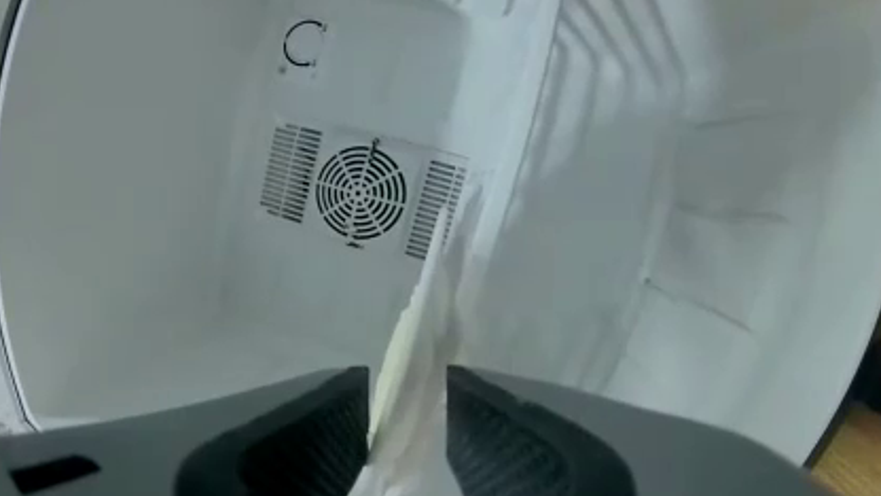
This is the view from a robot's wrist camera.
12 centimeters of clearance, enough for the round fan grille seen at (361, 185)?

yes

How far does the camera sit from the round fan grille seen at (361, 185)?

approximately 26.6 centimeters

